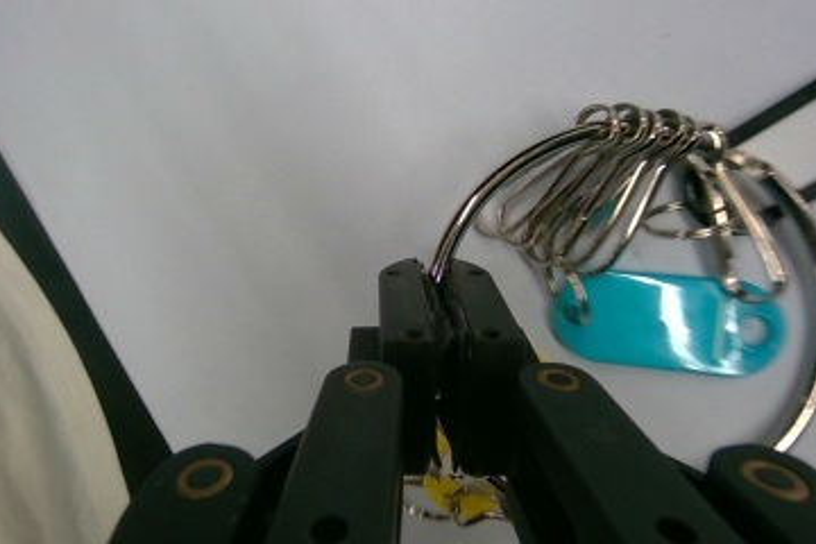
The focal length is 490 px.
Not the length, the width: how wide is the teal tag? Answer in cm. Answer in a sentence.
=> It's about 2 cm across.
